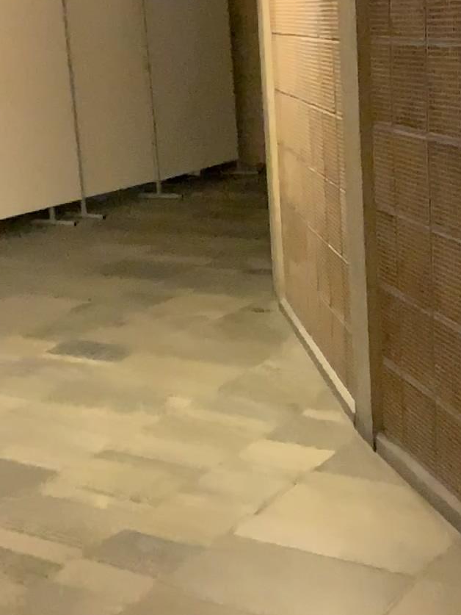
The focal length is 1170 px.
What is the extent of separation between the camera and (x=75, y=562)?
324 centimetres

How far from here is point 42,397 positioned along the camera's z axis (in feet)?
15.3

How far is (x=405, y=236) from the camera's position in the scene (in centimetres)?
342

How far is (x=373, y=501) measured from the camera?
350cm

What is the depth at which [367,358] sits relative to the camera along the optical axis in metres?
3.90

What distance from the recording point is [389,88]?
133 inches

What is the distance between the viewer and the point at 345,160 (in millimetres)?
3949

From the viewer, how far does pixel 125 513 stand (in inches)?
139
